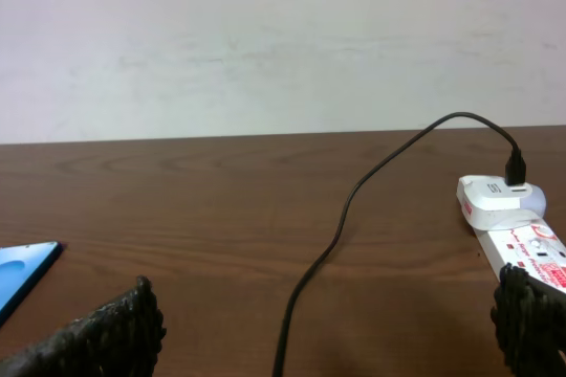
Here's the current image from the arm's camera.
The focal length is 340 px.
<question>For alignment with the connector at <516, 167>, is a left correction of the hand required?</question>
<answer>Nope.</answer>
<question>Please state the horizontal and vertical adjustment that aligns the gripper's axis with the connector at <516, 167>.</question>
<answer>Right by 7.3 inches, down by 1.7 inches.</answer>
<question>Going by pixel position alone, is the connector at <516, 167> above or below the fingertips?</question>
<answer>Above.</answer>
